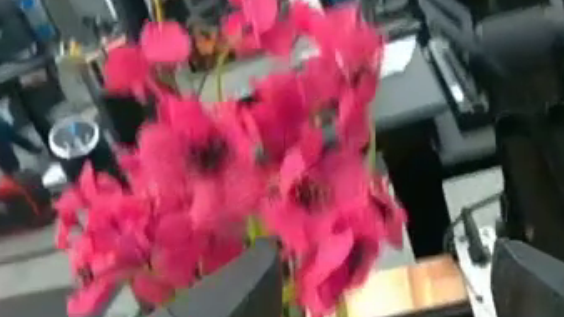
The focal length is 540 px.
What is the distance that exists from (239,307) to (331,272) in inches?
2.65

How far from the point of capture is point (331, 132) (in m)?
0.17

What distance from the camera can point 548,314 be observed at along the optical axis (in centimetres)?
7.7

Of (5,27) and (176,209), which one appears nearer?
(176,209)

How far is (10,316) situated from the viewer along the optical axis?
2762 millimetres

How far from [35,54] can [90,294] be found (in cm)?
399.3

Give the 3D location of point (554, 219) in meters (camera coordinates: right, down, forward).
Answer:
(0.141, 0.031, 0.264)

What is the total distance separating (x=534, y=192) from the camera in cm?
26.7

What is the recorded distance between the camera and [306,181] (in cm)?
15.6

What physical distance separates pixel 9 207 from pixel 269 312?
12.810 feet

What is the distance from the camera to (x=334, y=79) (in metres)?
0.17

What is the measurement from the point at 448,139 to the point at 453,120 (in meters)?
0.04

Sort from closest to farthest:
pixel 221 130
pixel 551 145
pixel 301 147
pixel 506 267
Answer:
pixel 506 267 → pixel 301 147 → pixel 221 130 → pixel 551 145

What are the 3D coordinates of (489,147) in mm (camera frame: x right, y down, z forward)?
(302, -16, 759)

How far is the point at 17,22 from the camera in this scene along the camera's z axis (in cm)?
372.2

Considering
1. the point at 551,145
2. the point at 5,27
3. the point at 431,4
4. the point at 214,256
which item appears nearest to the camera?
the point at 214,256

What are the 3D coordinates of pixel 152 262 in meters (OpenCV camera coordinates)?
(-0.054, 0.044, 0.234)

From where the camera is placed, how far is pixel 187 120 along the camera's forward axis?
192 mm

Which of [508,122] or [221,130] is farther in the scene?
[508,122]

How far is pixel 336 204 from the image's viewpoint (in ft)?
0.50

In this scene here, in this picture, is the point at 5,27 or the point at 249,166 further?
the point at 5,27

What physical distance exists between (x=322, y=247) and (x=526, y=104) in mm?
167
